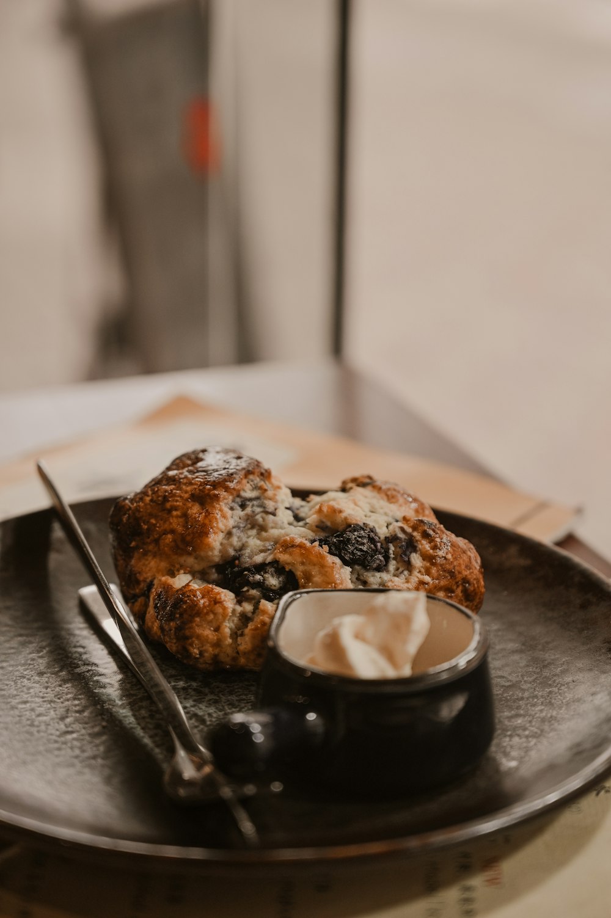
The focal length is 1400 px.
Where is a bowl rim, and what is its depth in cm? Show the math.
Location: (380, 684)
Edges: (268, 645), (483, 658)
Size in pixels = sqrt((483 - 268)^2 + (658 - 645)^2) = 215 px
Physical size: about 5.8 cm
Distance from the camera = focal length * physical size / size in pixels = 1400 * 5.8 / 215 = 37.8 cm
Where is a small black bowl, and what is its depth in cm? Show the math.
Location: (364, 708)
Edges: (212, 733), (490, 691)
Size in pixels = sqrt((490 - 212)^2 + (733 - 691)^2) = 281 px
Physical size: about 7.5 cm
Distance from the camera = focal length * physical size / size in pixels = 1400 * 7.5 / 281 = 37.4 cm
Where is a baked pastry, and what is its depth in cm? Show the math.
Location: (267, 552)
Edges: (116, 560), (468, 543)
Size in pixels = sqrt((468 - 116)^2 + (560 - 543)^2) = 352 px
Physical size: about 11.9 cm
Distance from the camera = focal length * physical size / size in pixels = 1400 * 11.9 / 352 = 47.3 cm
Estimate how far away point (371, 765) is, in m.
0.371
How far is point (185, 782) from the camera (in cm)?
37.3
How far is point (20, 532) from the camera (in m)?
0.558
